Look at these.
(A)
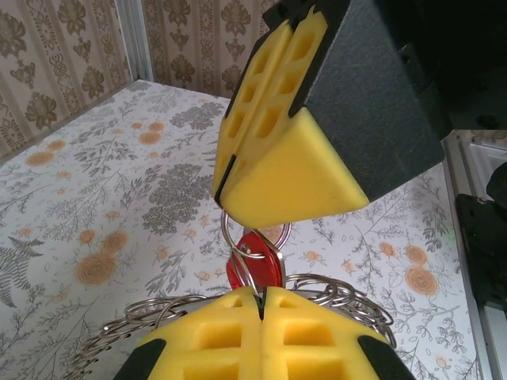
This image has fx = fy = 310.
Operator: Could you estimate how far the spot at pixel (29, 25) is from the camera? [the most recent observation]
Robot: Somewhere near 52.5cm.
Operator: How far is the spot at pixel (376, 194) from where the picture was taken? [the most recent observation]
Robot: Its depth is about 8.9cm.
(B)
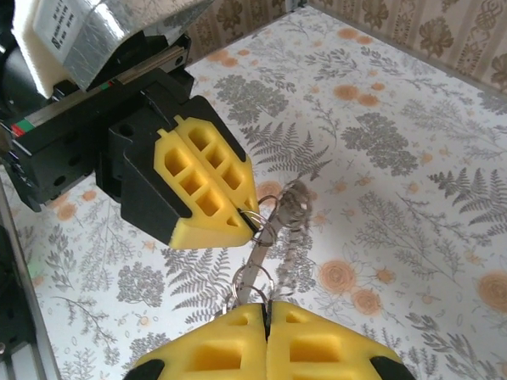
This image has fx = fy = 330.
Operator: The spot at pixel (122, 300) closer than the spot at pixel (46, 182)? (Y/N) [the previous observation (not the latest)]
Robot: Y
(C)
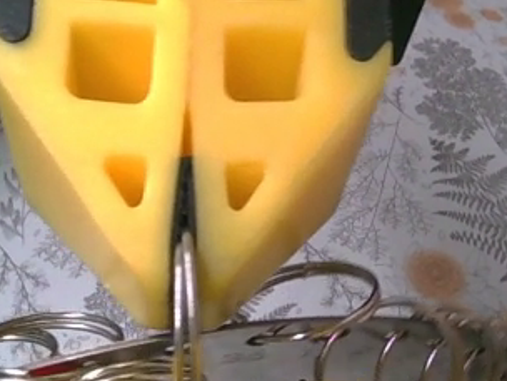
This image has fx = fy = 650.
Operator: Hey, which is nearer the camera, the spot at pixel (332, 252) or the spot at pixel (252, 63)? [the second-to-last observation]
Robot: Should be the spot at pixel (332, 252).
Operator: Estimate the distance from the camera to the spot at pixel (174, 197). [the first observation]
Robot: Depth: 46.6cm.
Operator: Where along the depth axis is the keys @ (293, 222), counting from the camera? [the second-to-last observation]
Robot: About 43.1cm.
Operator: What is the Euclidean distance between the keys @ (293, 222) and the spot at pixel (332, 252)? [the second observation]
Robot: Approximately 6.3cm.
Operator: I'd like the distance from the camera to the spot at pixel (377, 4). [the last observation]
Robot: About 8.4cm from the camera.
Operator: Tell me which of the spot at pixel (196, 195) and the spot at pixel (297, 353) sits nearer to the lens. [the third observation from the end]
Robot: Should be the spot at pixel (297, 353).
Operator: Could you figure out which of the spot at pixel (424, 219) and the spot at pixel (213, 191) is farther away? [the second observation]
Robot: It's the spot at pixel (424, 219).
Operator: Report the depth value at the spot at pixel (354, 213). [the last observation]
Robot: Close to 48.3cm.
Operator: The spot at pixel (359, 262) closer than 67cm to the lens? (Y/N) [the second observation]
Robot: Y
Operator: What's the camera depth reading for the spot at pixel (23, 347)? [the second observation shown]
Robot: 38.6cm or so.
